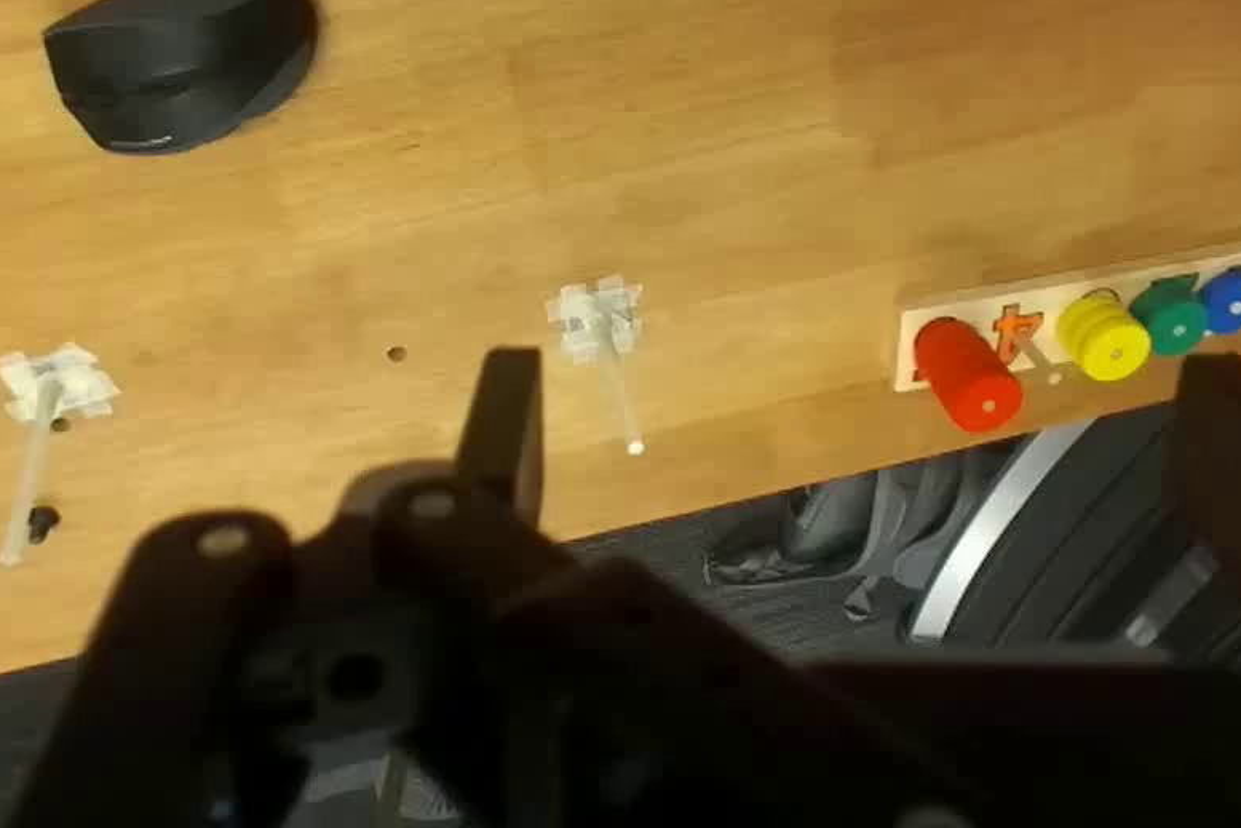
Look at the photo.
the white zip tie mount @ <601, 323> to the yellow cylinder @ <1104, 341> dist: 26 cm
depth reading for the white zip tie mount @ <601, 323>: 58 cm
